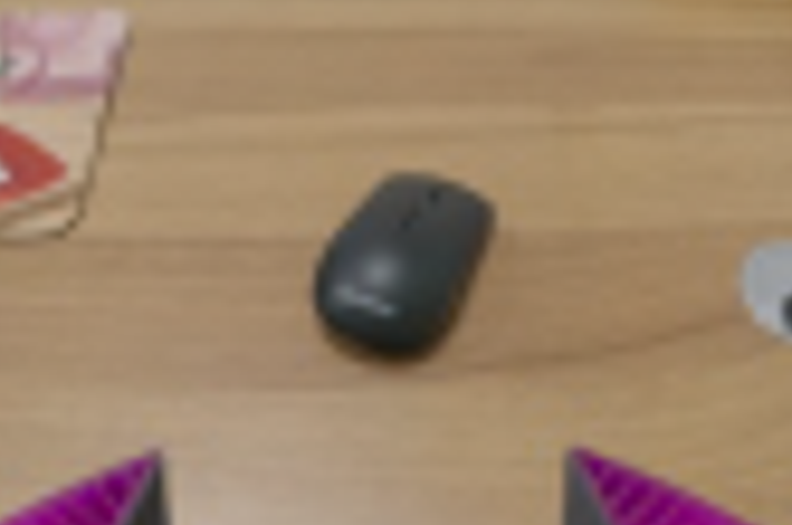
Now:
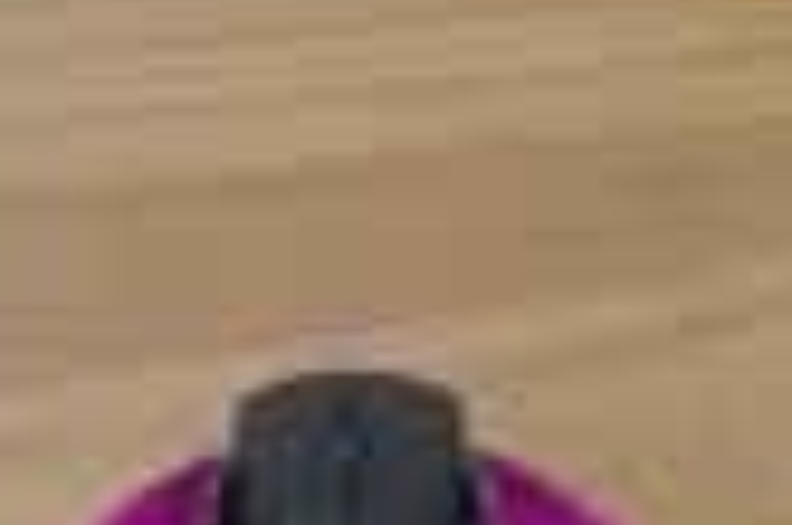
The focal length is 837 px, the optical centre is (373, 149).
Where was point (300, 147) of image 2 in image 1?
[336, 18]
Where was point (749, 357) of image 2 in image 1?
[594, 150]
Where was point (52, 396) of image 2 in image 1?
[171, 126]
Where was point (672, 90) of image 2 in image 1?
[584, 12]
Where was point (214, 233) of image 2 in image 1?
[278, 56]
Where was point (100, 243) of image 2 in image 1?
[206, 56]
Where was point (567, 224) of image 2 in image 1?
[494, 71]
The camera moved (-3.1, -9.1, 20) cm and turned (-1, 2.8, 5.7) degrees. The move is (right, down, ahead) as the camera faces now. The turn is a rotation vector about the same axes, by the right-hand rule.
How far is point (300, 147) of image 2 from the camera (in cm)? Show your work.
Match in image 1: (336, 18)
Lens distortion: small
With the camera's turn undone = (336, 18) rotated by (1, -2.8, -5.7) degrees = (281, 9)
Shift in y = 9 - 147 = -138 px
Pixels from centre = 9 - 149 = -140 px
Depth = (focal length × move down - pixels from centre × move ahead) / shift = (837 × (-9.1) - (-140) × 20) / (-138) = (-7616.7 - (-2800)) / (-138) = -4816.7 / (-138) = 34.9 cm
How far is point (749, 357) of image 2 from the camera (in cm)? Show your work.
Match in image 1: (594, 150)
Lens distortion: too large to triangulate
Depth by eye ≈ 26.4 cm
